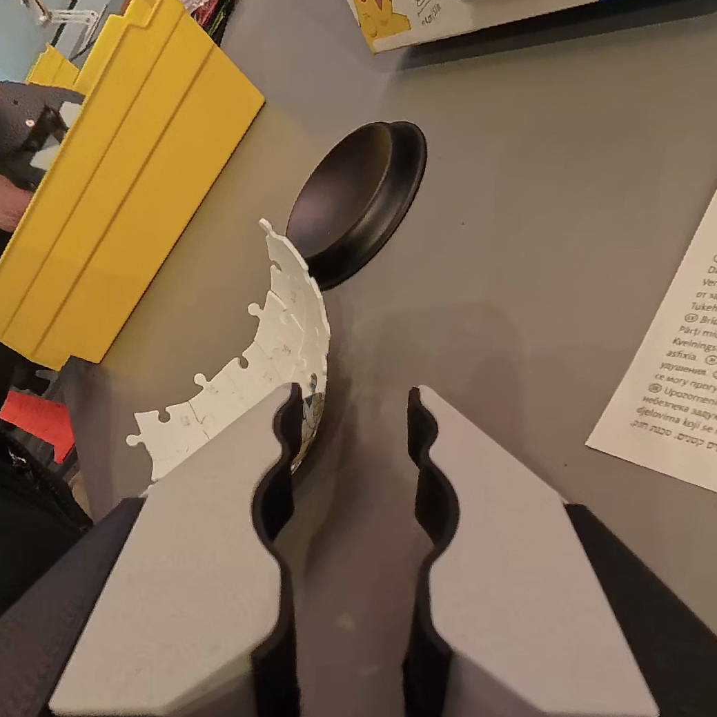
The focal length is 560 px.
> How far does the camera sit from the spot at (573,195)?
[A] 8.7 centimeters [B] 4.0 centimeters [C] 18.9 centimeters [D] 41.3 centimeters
C
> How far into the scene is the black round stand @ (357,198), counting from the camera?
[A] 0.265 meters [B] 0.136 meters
A
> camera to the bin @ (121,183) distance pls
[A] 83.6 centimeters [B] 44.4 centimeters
B
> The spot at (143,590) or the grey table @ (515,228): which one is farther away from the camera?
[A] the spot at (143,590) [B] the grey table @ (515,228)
B
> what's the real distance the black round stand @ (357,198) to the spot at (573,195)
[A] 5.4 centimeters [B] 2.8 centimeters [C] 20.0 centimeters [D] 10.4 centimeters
D
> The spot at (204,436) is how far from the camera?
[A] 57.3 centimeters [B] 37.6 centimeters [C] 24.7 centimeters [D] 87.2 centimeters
C
